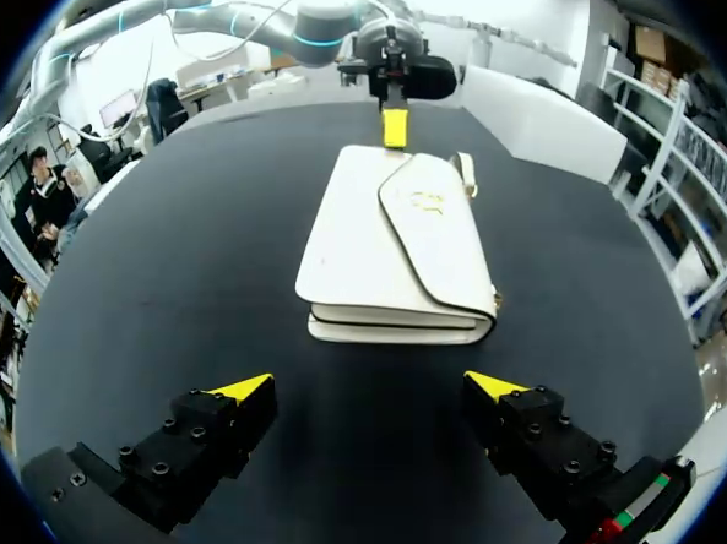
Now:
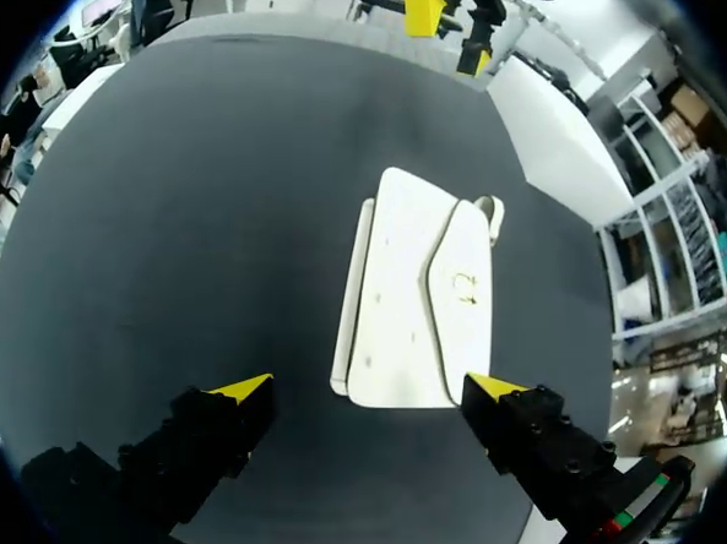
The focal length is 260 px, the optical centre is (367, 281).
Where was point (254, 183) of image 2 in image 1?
[253, 194]
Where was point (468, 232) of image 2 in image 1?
[427, 169]
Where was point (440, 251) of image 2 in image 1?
[394, 181]
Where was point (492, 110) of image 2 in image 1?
[469, 117]
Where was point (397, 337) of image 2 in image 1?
[351, 242]
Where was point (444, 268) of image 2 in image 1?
[399, 191]
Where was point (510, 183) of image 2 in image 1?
[494, 159]
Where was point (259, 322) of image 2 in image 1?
[245, 281]
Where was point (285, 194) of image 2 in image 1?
[277, 196]
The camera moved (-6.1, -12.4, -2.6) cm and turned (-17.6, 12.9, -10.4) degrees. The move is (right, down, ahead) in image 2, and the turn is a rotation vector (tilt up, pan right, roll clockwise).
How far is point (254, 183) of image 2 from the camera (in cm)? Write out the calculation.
Same point in image 1: (253, 194)
Lens distortion: too large to triangulate
Depth by eye: about 24.5 cm
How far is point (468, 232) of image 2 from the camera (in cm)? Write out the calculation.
Same point in image 1: (427, 169)
Lens distortion: too large to triangulate
Depth by eye: about 23.0 cm
